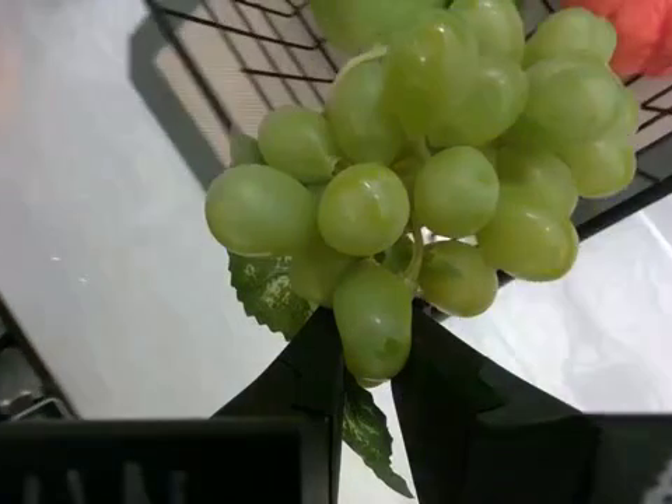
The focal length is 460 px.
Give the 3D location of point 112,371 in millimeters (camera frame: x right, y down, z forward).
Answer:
(-201, 108, 408)

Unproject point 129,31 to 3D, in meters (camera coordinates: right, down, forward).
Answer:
(-0.155, -0.166, 0.337)

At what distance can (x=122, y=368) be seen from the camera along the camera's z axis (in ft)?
1.322

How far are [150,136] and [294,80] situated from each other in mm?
127

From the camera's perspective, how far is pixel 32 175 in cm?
39.9

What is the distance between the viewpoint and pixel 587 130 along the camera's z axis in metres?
0.091

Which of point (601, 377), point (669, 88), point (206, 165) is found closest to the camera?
point (669, 88)

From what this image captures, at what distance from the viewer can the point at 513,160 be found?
9.5 centimetres

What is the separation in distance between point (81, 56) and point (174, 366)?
0.856ft

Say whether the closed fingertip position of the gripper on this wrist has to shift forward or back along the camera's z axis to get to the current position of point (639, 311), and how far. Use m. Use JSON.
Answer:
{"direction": "forward", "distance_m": 0.146}

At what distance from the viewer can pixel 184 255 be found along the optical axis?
35.7 cm

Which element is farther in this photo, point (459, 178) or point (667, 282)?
point (667, 282)

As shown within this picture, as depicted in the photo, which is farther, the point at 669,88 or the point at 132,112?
the point at 132,112

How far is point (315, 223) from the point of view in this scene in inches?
3.58

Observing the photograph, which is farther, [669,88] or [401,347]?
[669,88]

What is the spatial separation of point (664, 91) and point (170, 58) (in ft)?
1.024

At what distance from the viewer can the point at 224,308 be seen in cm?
35.3

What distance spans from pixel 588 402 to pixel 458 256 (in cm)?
23.5

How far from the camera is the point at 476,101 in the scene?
3.26 inches

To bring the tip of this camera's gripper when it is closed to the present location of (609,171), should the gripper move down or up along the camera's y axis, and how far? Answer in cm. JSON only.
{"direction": "up", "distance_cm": 3.5}

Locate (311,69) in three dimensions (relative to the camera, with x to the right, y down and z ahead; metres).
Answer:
(-0.016, -0.119, 0.294)

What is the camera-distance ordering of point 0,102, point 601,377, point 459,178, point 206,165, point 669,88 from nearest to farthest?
point 459,178
point 669,88
point 601,377
point 206,165
point 0,102

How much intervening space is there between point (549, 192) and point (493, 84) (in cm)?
2.5

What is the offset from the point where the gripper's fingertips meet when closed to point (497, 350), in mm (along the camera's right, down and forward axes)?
(92, 44, 177)

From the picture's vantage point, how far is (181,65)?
1.068 feet

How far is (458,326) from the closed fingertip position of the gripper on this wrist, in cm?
19.8
